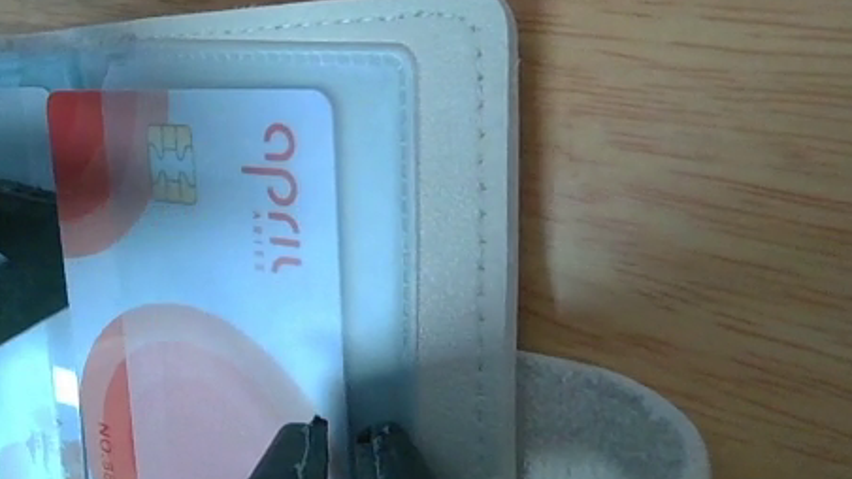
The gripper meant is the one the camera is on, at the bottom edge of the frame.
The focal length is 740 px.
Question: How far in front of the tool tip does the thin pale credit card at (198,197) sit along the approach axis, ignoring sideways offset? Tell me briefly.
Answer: Still 2.1cm.

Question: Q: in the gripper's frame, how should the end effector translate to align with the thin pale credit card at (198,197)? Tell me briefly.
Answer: Shift 2.0cm to the left and 2.8cm up.

